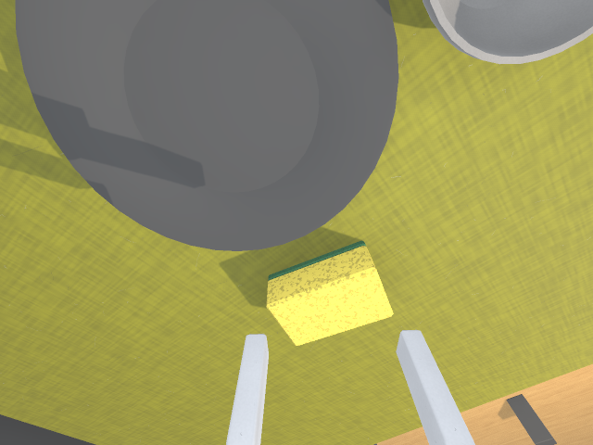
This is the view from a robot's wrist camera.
farther from lens, the sponge at (328, 295) or the plate at (216, 108): the sponge
distance from the plate at (216, 108) to the sponge at (328, 295): 0.150 m
distance from camera to pixel (128, 155): 0.173 m
distance from camera to pixel (199, 117): 0.168 m
pixel (22, 418) z-depth: 0.352 m
